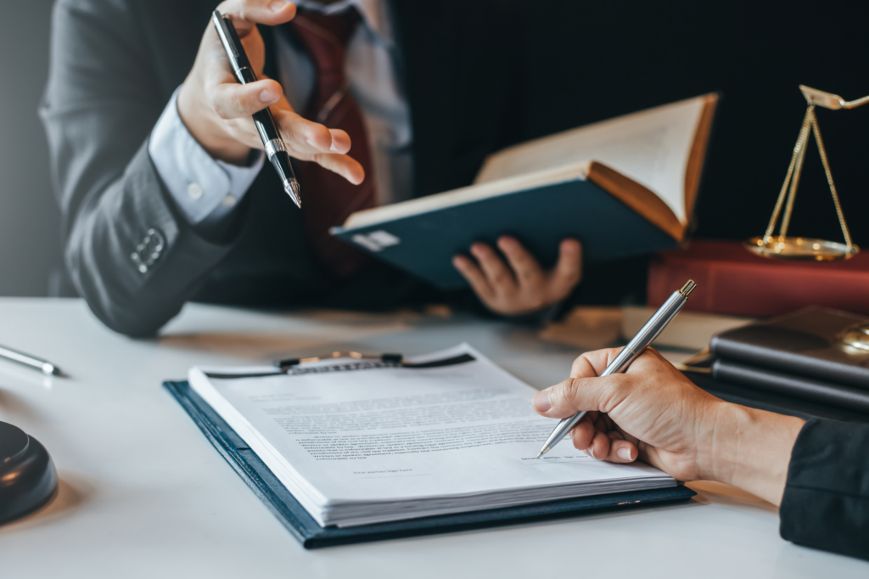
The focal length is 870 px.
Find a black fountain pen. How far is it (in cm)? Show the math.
Position in the image: (263, 115)
Edges: (216, 10), (299, 207)
Size in pixels = sqrt((299 - 216)^2 + (207 - 10)^2) = 214 px
Physical size ≈ 13.6 cm
Distance = focal length * physical size / size in pixels = 870 * 13.6 / 214 = 55.3 cm
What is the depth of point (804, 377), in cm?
56.9
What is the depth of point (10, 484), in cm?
44.0
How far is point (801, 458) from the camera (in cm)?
45.6
